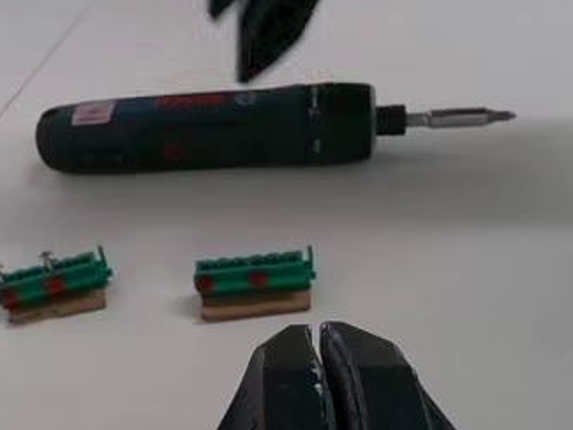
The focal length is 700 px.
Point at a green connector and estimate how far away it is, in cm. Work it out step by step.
Location: (267, 272)
Endpoints: (194, 282), (313, 267)
Apparent size = sqrt((313 - 194)^2 + (282 - 267)^2) = 120 px
Physical size: about 4.8 cm
Distance = focal length * physical size / apparent size = 700 * 4.8 / 120 = 28.0 cm
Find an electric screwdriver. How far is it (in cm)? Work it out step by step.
Location: (325, 122)
Endpoints: (37, 135), (513, 116)
Apparent size = sqrt((513 - 37)^2 + (135 - 116)^2) = 476 px
Physical size: about 24.7 cm
Distance = focal length * physical size / apparent size = 700 * 24.7 / 476 = 36.3 cm
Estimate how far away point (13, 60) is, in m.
0.49
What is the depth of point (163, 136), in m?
0.35
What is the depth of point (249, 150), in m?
0.35
